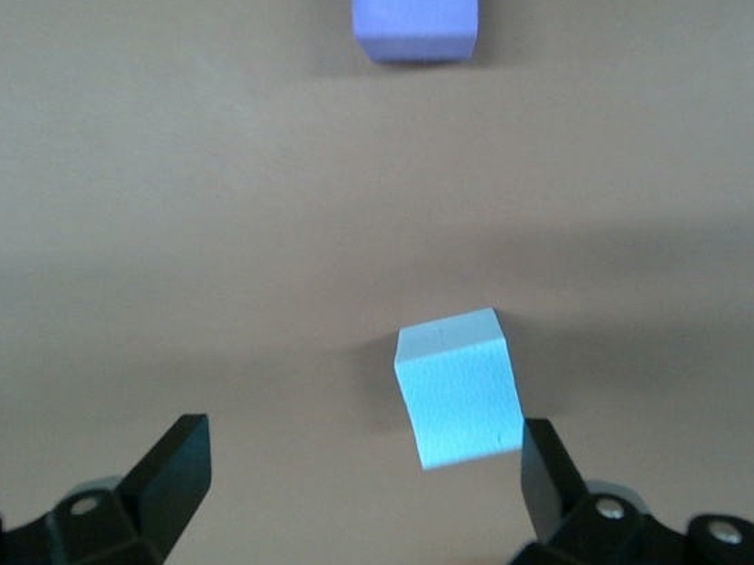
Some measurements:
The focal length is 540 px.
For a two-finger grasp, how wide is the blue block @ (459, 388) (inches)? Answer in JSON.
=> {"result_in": 2.3}
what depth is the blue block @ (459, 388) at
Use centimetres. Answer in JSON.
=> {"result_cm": 27.8}
